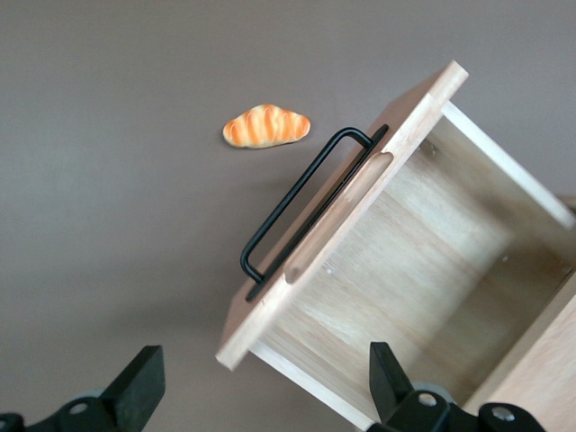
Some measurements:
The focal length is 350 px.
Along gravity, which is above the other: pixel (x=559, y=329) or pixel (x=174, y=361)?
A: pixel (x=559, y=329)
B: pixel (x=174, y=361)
A
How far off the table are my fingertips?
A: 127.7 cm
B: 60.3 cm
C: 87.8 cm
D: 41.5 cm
D
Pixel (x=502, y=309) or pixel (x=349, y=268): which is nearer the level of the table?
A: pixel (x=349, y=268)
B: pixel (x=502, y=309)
A
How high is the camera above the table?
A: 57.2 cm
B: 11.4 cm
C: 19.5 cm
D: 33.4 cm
A
